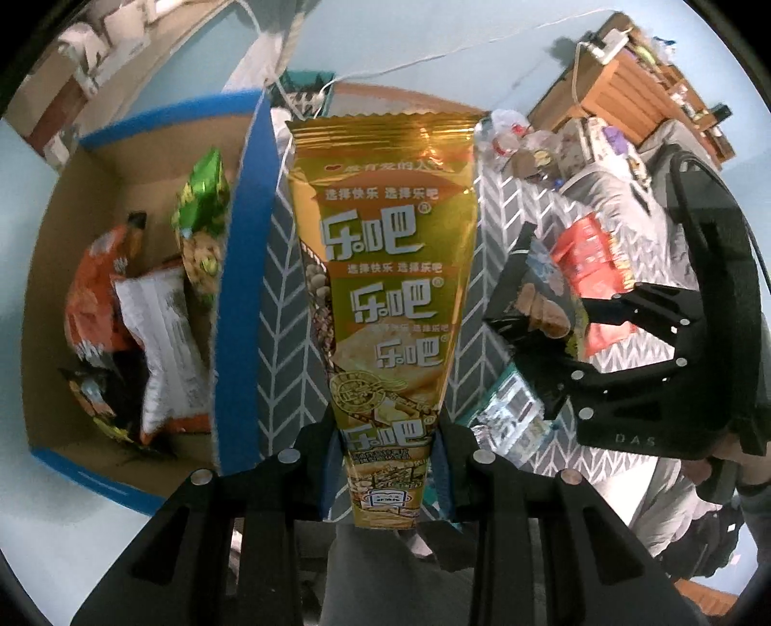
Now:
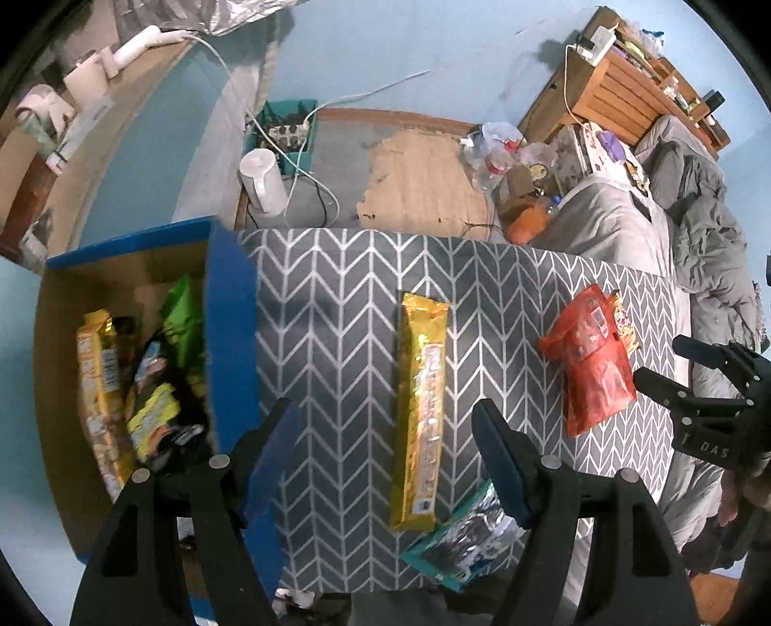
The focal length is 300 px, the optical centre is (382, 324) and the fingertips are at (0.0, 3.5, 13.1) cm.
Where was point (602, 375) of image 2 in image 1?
[601, 296]
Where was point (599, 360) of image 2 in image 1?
[597, 281]
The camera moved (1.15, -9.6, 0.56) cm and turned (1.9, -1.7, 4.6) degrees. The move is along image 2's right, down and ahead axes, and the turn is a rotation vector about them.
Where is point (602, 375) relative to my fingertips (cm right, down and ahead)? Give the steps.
Same point in image 1: (601, 296)
Lens distortion: too large to triangulate
Depth by eye ~ 25.2 cm
Right of the camera ~ 23.4 cm
Down from the camera ~ 5.5 cm
From the fingertips = (right, down, depth) - fingertips = (23.4, 5.5, 25.2) - (0.0, 3.5, 13.1) = (23.4, 2.0, 12.1) cm
Would the fingertips close on that exact spot? no
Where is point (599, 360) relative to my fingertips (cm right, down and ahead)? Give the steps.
Same point in image 1: (597, 281)
Lens distortion: too large to triangulate
Depth by eye ~ 25.3 cm
Right of the camera ~ 22.9 cm
Down from the camera ~ 3.8 cm
From the fingertips = (right, down, depth) - fingertips = (22.9, 3.8, 25.3) - (0.0, 3.5, 13.1) = (22.9, 0.3, 12.2) cm
Would the fingertips close on that exact spot? no
